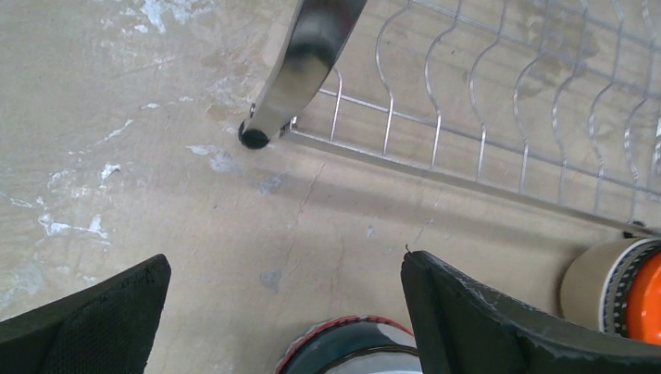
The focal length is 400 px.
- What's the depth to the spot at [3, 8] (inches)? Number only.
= 9.4
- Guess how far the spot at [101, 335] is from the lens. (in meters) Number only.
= 0.098
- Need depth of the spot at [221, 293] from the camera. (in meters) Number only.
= 0.275
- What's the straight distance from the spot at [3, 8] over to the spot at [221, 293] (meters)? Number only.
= 0.229
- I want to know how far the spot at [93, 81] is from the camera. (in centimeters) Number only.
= 25.3
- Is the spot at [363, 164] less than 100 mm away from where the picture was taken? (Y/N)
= N
